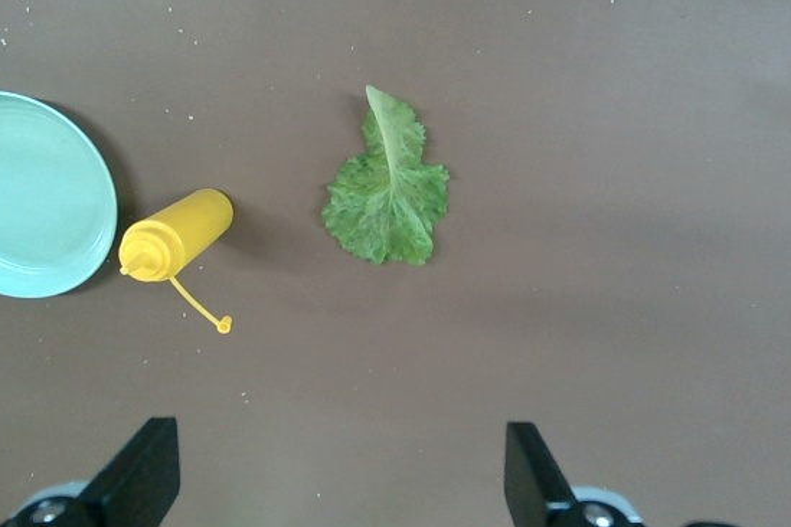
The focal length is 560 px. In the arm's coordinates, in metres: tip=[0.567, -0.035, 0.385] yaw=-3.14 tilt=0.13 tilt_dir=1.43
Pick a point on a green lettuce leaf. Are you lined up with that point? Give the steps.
Green lettuce leaf: at (389, 186)
Where the gripper would land: (375, 199)
Offset right in the image ≈ 0.013 m
Offset up in the image ≈ 0.012 m
Image right, in the arm's axes = (cos(yaw), sin(yaw)) = (cos(-3.14), sin(-3.14)) = (-1.000, -0.002)
Image up, in the arm's axes = (-sin(yaw), cos(yaw)) = (0.002, -1.000)
Move = offset right × image right + offset up × image up = 0.013 × (-1.000, -0.002) + 0.012 × (0.002, -1.000) = (-0.013, -0.012) m
New position = tip + move = (0.567, -0.035) + (-0.013, -0.012) = (0.554, -0.047) m
Distance to move = √((-0.013)² + (-0.012)²) = 0.018 m
Lined up (within 0.02 m)? 0.018 < 0.02, so yes
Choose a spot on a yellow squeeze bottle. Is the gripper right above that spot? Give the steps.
Yellow squeeze bottle: at (179, 233)
Where the gripper would land: (375, 199)
Offset right in the image ≈ -0.144 m
Offset up in the image ≈ -0.005 m
Image right, in the arm's axes = (cos(yaw), sin(yaw)) = (cos(-3.14), sin(-3.14)) = (-1.000, -0.002)
Image up, in the arm's axes = (-sin(yaw), cos(yaw)) = (0.002, -1.000)
Move = offset right × image right + offset up × image up = -0.144 × (-1.000, -0.002) + (-0.005) × (0.002, -1.000) = (0.144, 0.005) m
New position = tip + move = (0.567, -0.035) + (0.144, 0.005) = (0.711, -0.030) m
Distance to move = √(0.144² + 0.005²) = 0.144 m
Lined up (within 0.02 m)? 0.144 ≥ 0.02, so no
